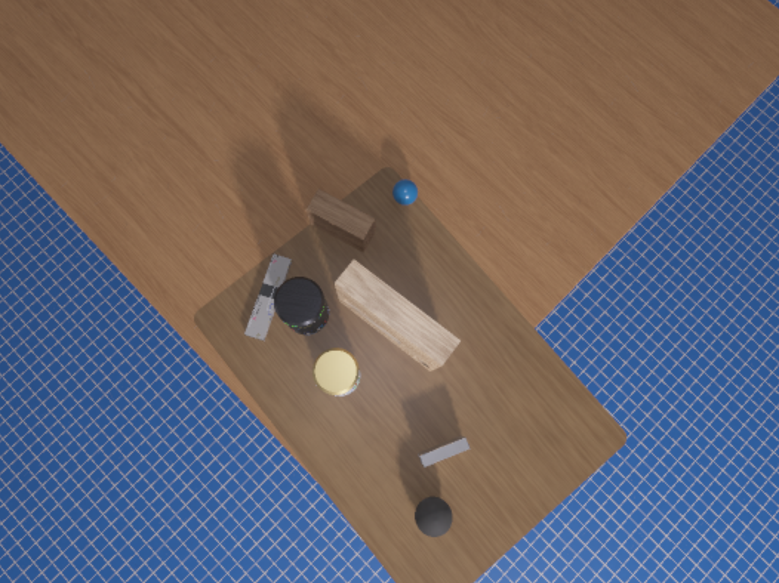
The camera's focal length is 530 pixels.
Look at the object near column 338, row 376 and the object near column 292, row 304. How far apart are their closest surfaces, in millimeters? 46 mm
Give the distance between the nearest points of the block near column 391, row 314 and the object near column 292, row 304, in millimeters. 20 mm
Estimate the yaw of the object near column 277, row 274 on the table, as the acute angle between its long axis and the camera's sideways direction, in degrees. 73 degrees
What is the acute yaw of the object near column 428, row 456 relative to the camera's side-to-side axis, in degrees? 22 degrees
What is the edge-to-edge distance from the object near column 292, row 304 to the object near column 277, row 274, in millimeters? 15 mm
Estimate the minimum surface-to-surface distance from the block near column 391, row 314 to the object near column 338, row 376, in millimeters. 62 mm
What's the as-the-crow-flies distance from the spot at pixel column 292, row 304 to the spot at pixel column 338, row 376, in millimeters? 126 mm
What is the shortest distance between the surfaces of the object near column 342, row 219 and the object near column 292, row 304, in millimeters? 99 mm
